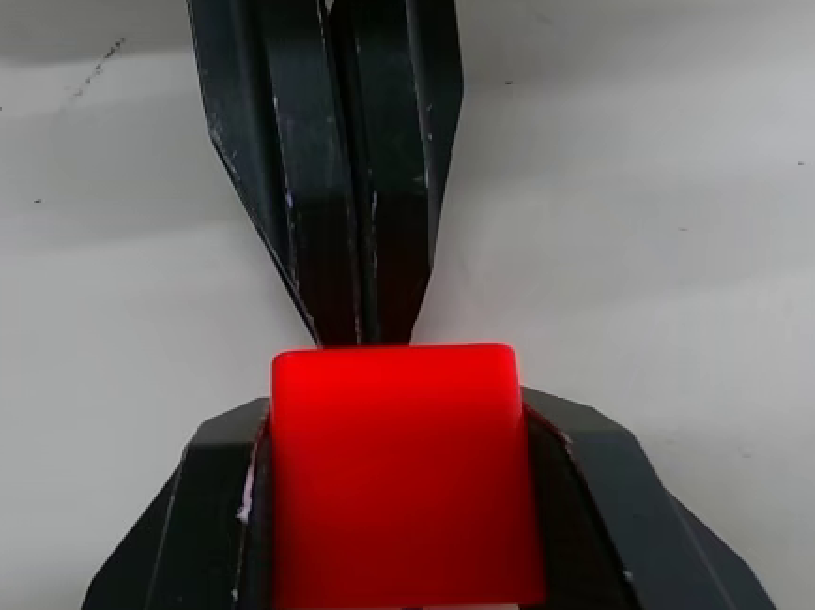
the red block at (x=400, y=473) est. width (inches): 1
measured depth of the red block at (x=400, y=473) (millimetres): 80
